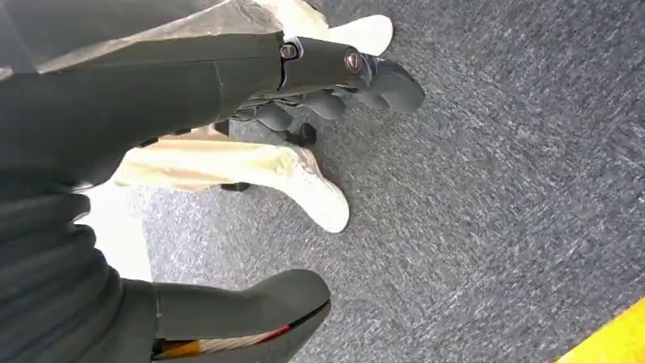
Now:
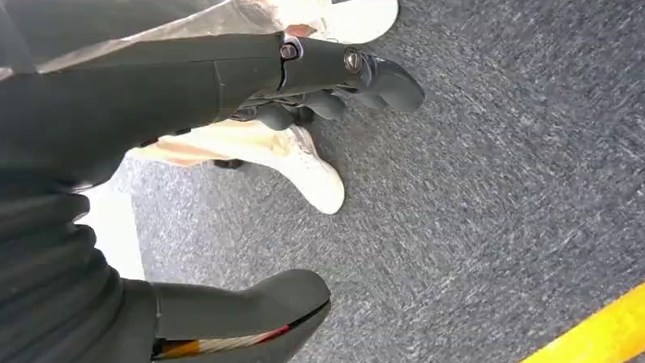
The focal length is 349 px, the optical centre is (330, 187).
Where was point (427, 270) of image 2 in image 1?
[435, 286]
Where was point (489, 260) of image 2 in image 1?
[495, 273]
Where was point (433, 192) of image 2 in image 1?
[436, 207]
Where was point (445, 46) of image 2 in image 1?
[440, 64]
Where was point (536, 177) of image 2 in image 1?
[537, 188]
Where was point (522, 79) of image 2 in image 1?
[516, 92]
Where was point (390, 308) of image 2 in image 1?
[400, 325]
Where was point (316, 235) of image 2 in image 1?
[323, 254]
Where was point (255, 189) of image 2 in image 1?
[261, 211]
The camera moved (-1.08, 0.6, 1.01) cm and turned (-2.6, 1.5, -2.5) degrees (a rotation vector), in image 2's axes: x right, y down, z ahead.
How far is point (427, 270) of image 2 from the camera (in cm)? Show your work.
In image 1: (435, 286)
Lens distortion: small
With the camera's turn undone = (435, 286) rotated by (2.6, -1.5, 2.5) degrees = (420, 273)
Disparity in x = 420 - 427 = -7 px, too small to triangulate
Depth by eye ≈ 61.4 cm
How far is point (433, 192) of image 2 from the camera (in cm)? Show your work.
In image 1: (436, 207)
Lens distortion: small
With the camera's turn undone = (436, 207) rotated by (2.6, -1.5, 2.5) degrees = (425, 195)
Disparity in x = 425 - 433 = -8 px, too small to triangulate
Depth by eye ≈ 62.7 cm
